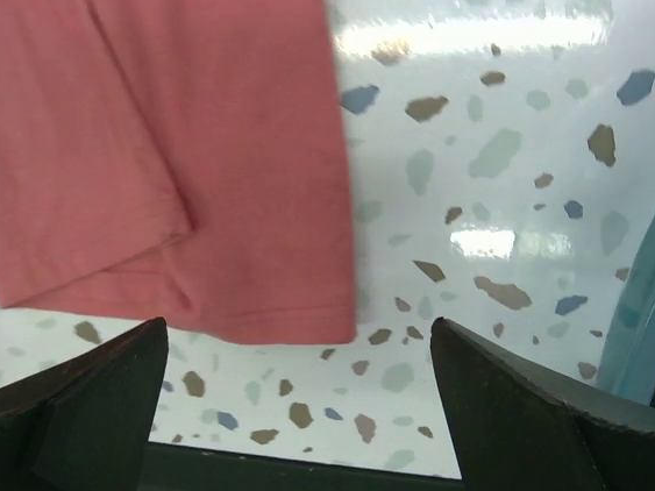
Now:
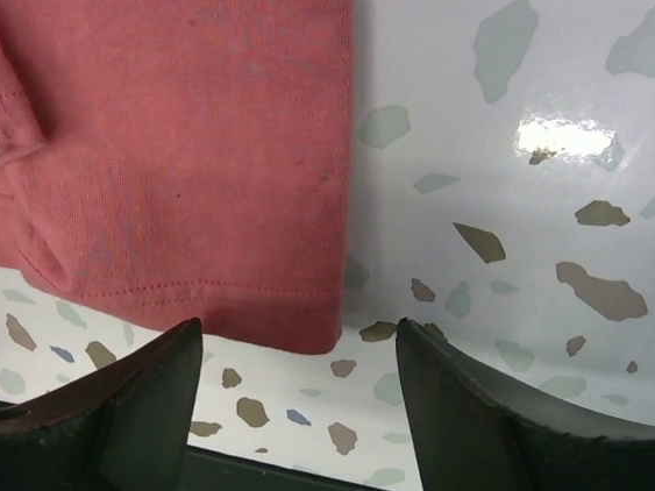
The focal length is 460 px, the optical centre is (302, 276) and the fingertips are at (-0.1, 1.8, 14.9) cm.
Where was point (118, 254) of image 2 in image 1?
[225, 294]
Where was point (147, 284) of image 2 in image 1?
[241, 312]
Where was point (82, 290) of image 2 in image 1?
[203, 317]
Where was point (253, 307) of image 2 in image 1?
[302, 321]
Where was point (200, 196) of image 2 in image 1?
[271, 256]
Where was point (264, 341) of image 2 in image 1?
[312, 342]
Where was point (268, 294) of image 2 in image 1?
[311, 311]
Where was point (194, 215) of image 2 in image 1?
[268, 268]
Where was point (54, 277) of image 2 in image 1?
[187, 311]
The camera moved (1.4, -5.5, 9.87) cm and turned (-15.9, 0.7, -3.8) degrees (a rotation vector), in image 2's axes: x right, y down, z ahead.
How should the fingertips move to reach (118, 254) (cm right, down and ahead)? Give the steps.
Match in image 1: (225, 294)
Lens distortion: small
Corrected for the turn = (225, 294) rotated by (15.9, -0.7, 3.8) degrees = (220, 159)
Parallax in x = 220 − 118 = 102 px
Pixels from centre = 220 − 302 = -82 px
Depth = (focal length × move right − pixels from centre × move ahead) ÷ parallax = (460 × 1.4 − (-82) × 9.87) ÷ 102 = (644 − (-809.34)) ÷ 102 = 1453.34 ÷ 102 = 14.2 cm
Right of the camera = (x − centre x) × depth ÷ focal length = (118 − 302) × 14.2 ÷ 460 = -5.7 cm
Down from the camera = (y − centre y) × depth ÷ focal length = (254 − 276) × 14.2 ÷ 460 = -0.7 cm
From the fingertips = (right, down, depth) − fingertips = (-5.7, -0.7, 14.2) − (-0.1, 1.8, 14.9) = (-5.6, -2.5, -0.7) cm
Between the fingers? no
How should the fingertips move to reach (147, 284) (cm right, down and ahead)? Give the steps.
Match in image 1: (241, 312)
Lens distortion: small
Corrected for the turn = (241, 312) rotated by (15.9, -0.7, 3.8) degrees = (236, 179)
Parallax in y = 179 − 284 = -105 px
Pixels from centre = 179 − 276 = -97 px
Depth = (focal length × move down − pixels from centre × move ahead) ÷ parallax = (460 × (-5.5) − (-97) × 9.87) ÷ (-105) = (-2530 − (-957.39)) ÷ (-105) = -1572.61 ÷ (-105) = 15.0 cm
Right of the camera = (x − centre x) × depth ÷ focal length = (147 − 302) × 15.0 ÷ 460 = -5.1 cm
Down from the camera = (y − centre y) × depth ÷ focal length = (284 − 276) × 15.0 ÷ 460 = 0.3 cm
From the fingertips = (right, down, depth) − fingertips = (-5.1, 0.3, 15.0) − (-0.1, 1.8, 14.9) = (-5.0, -1.5, 0.1) cm
Between the fingers? maybe
